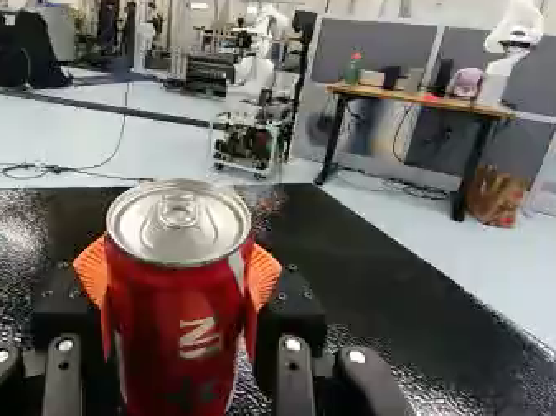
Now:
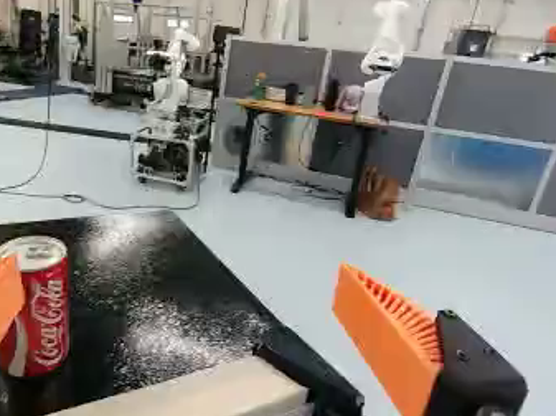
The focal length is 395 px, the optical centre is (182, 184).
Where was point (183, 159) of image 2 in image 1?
[265, 146]
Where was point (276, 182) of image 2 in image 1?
[365, 177]
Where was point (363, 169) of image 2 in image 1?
[477, 166]
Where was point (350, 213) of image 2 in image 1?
[458, 216]
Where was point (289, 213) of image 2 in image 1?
[384, 212]
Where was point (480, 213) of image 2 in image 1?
out of view
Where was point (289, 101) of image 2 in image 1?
[388, 86]
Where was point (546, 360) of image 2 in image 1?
out of view
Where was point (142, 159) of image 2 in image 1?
[220, 145]
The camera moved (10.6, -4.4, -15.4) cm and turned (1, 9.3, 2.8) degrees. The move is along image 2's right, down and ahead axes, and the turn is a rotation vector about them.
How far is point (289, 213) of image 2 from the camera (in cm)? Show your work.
Match in image 1: (384, 212)
Lens distortion: small
Without the rotation = (384, 212) rotated by (-1, -9.3, -2.8) degrees = (310, 209)
Shift in x = 310 - 289 = 21 px
Pixels from centre = 310 - 182 = 128 px
Depth = (focal length * move right - pixels from centre * move ahead) / shift = (395 * 10.6 - 128 * (-15.4)) / 21 = (4187 - (-1971.2)) / 21 = 6158.2 / 21 = 293.2 cm
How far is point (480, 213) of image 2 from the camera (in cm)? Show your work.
Match in image 1: out of view, so can't triangulate
Estimated depth ~ 314.1 cm
